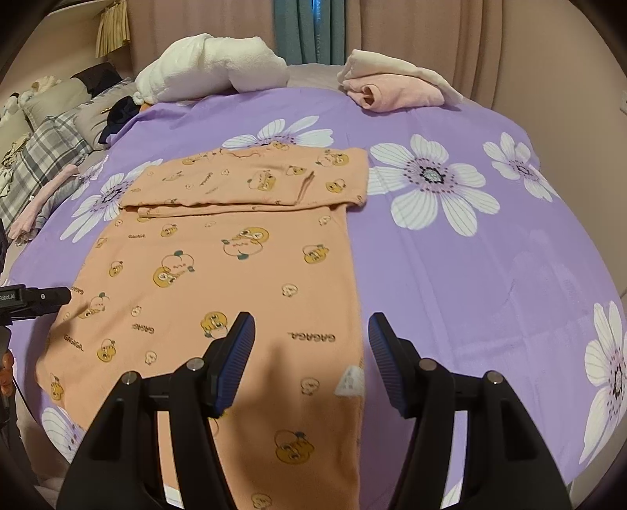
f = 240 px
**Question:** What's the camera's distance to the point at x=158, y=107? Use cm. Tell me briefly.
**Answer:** In camera coordinates, the point at x=158, y=107 has a depth of 48.5 centimeters.

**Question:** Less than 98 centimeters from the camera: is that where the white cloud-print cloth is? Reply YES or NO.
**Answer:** The camera can't see the white cloud-print cloth from here.

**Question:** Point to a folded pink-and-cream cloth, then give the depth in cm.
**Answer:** x=396, y=86, 40.2 centimeters

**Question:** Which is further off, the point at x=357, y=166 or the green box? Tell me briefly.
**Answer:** This photo doesn't show any green box.

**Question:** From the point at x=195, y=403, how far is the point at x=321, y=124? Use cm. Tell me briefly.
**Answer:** Straight-line distance, the point at x=195, y=403 to the point at x=321, y=124: 50.0 centimeters.

